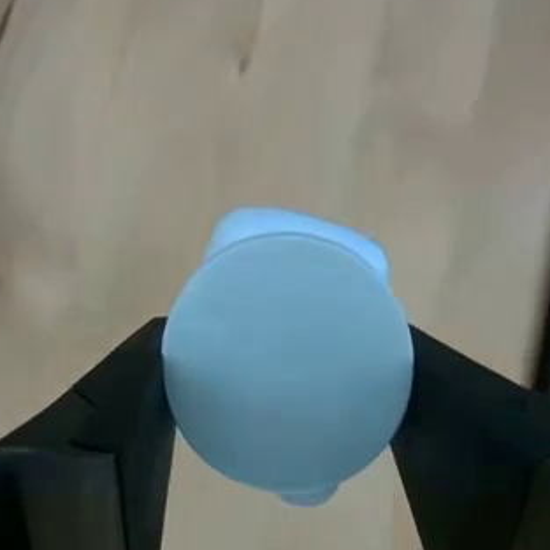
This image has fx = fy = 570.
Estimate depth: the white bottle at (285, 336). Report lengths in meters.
0.09 m
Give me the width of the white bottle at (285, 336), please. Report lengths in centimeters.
4 cm
